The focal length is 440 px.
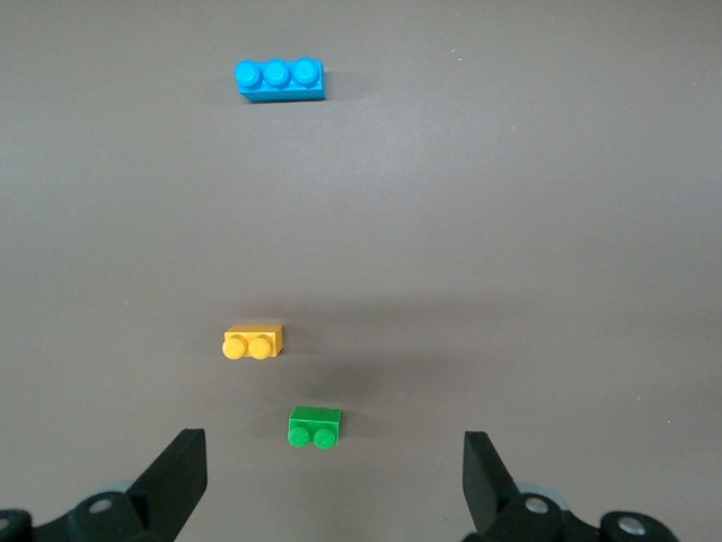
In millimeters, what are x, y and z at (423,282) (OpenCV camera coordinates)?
(74, 9, 551)

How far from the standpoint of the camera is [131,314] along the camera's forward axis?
1.855 ft

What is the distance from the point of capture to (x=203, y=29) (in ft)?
1.681

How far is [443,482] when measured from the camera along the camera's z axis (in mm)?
591

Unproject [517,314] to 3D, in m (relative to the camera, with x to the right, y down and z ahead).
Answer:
(0.194, 0.049, 0.555)

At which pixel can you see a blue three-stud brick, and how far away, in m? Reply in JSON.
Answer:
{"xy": [280, 79], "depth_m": 0.472}

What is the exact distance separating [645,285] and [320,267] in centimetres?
40.9

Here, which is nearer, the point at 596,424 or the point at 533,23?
the point at 533,23

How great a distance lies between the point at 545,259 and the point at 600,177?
11.7cm

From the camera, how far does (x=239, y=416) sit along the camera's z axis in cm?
58.3

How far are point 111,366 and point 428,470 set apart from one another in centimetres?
44.6

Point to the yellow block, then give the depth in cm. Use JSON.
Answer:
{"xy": [253, 341], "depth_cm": 51.6}

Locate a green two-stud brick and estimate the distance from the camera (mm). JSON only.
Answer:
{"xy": [315, 427], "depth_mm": 537}

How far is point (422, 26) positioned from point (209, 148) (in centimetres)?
29.2

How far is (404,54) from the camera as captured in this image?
1.682ft

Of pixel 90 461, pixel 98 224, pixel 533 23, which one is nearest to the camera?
pixel 533 23

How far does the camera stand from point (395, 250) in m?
0.546

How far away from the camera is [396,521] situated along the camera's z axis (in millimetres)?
601

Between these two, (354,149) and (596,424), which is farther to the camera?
(596,424)

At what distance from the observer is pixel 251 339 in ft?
1.718
